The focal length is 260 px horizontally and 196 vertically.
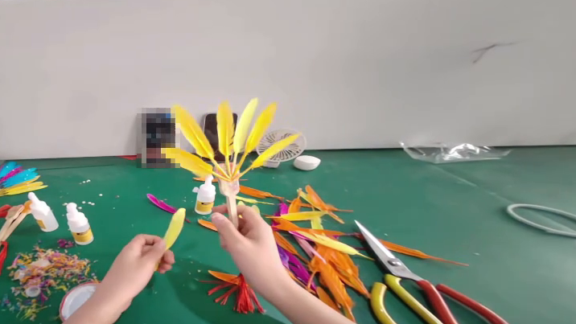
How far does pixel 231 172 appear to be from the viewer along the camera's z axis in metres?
0.309

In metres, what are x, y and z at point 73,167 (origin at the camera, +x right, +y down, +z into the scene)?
(-0.469, -0.006, 0.497)

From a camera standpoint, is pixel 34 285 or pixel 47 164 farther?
pixel 47 164

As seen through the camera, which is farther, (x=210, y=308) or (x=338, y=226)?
(x=338, y=226)

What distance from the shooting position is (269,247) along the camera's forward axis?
0.901ft

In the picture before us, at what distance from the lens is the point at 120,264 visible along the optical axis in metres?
0.217

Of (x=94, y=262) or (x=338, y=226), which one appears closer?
(x=94, y=262)

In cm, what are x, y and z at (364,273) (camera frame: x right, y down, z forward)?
(9.5, 19.4, 41.5)

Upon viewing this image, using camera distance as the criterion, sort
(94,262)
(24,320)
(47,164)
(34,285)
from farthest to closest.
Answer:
(47,164) → (94,262) → (34,285) → (24,320)

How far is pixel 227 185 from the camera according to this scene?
30.3 centimetres

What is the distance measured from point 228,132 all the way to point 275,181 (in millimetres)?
344

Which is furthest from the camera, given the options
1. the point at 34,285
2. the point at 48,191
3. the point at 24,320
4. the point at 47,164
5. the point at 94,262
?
the point at 47,164

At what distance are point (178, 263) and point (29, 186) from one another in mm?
405

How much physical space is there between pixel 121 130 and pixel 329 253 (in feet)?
1.813

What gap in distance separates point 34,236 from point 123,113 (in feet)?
1.536

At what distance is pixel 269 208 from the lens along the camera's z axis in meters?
0.510

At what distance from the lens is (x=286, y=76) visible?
2.658 feet

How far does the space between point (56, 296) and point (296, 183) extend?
53.3 cm

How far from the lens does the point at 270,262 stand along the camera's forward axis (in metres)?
0.262

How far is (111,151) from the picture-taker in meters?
0.566

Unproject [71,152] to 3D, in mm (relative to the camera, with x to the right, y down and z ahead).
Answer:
(-489, -56, 519)

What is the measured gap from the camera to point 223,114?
301 millimetres

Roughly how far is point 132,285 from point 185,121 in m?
0.227
